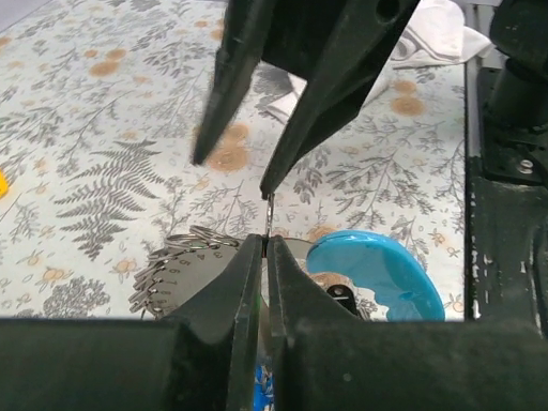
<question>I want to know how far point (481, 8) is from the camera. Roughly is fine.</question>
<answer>0.65 meters</answer>
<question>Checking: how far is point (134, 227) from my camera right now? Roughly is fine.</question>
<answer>0.37 meters</answer>
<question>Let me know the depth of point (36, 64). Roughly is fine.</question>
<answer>0.58 meters</answer>
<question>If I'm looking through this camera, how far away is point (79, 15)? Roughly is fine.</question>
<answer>0.68 meters</answer>
